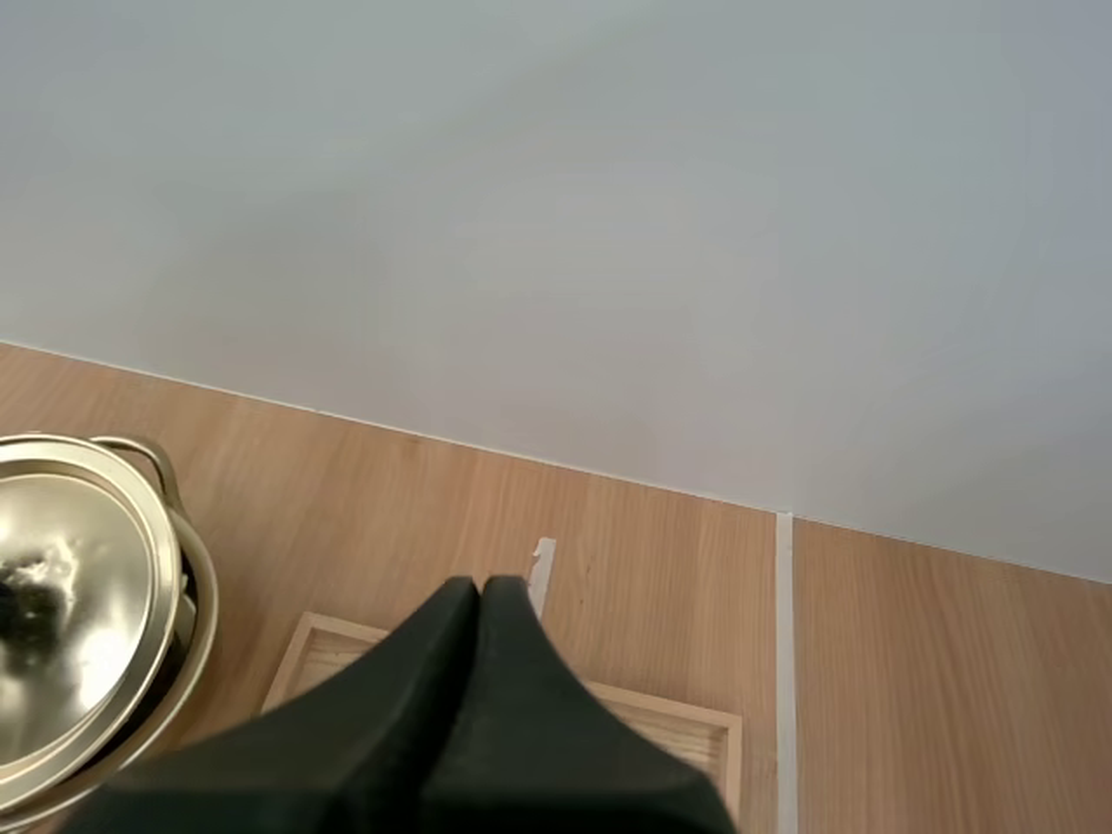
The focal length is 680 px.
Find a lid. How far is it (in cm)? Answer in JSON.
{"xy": [91, 556], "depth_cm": 32.6}
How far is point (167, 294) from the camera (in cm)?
42.1
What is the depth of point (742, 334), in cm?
35.6
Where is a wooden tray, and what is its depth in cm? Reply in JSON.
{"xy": [701, 737], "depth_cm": 38.8}
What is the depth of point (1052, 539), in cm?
45.6
